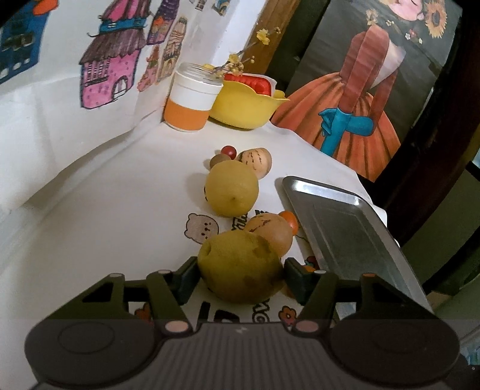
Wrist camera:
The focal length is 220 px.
**Question:** Is the yellow round fruit at (x=232, y=183)'s width under 10 centimeters? Reply YES or NO.
**Answer:** YES.

**Question:** What distance is the yellow round fruit at (x=232, y=183) from the camera at, in cm?
**Answer:** 20.2

